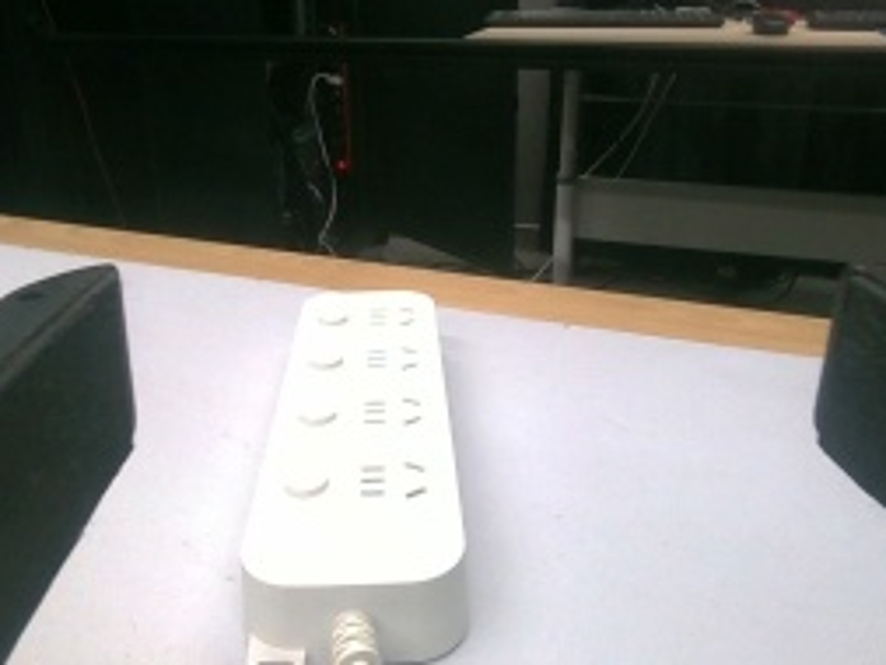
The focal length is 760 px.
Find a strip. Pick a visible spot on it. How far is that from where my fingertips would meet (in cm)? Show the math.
Where the fingertips would meet: pixel (451, 289), depth ~ 11.2 cm
Strip: pixel (362, 463), depth ~ 26.7 cm
Forward = object depth - fingertip depth = 26.7 - 11.2 = 15.5 cm
Right of the fingertips ~ -1.9 cm
Down from the fingertips ~ 7.0 cm
Distance = sqrt(forward**2 + right**2 + down**2) = sqrt(15.5**2 + (-1.9)**2 + 7.0**2) = 17.1 cm
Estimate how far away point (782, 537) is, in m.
0.27
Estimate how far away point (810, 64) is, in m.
1.03
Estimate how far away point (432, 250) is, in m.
2.41
